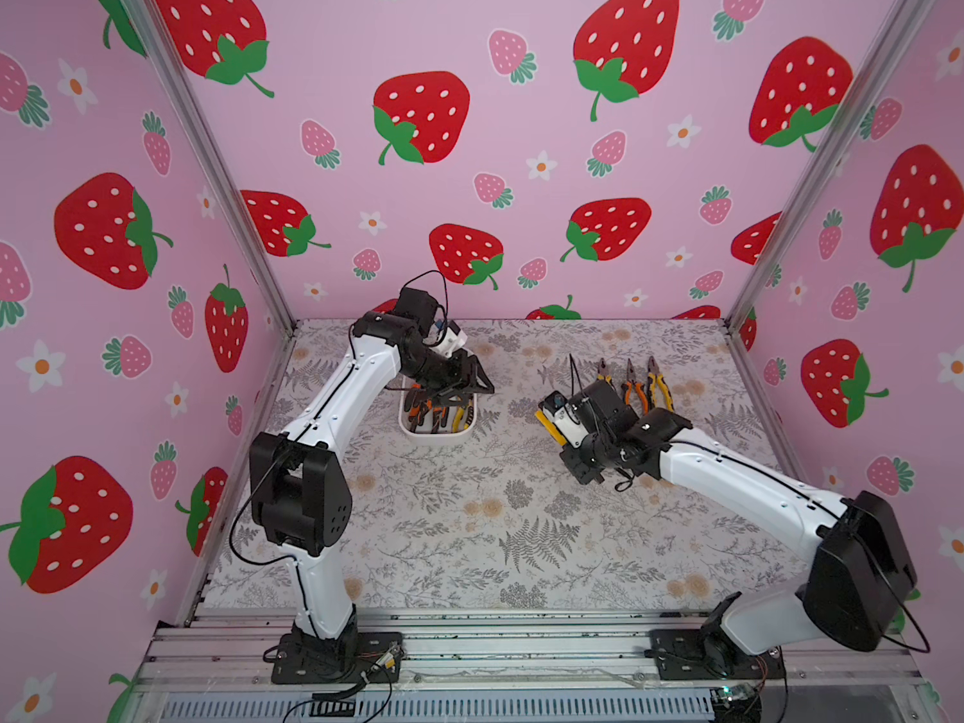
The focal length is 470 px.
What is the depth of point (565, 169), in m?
0.96
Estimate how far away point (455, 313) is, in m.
1.25
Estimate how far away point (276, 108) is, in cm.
85.9
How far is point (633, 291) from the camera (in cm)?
120.6
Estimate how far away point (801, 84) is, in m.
0.84
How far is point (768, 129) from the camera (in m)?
0.89
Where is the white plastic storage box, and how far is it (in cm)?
(415, 438), 97.2 cm
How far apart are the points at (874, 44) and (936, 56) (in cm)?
10.5
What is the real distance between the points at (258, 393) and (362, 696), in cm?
70.4
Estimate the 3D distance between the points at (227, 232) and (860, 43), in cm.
123.6
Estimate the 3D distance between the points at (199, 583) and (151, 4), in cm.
97.6
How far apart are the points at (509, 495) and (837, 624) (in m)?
0.56
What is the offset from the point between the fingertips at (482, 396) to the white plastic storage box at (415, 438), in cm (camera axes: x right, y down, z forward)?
-14.0, 9.5, 13.0
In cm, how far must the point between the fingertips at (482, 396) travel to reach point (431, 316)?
18.2
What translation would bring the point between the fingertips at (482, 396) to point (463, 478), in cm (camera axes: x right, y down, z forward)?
-4.0, 17.5, 11.5
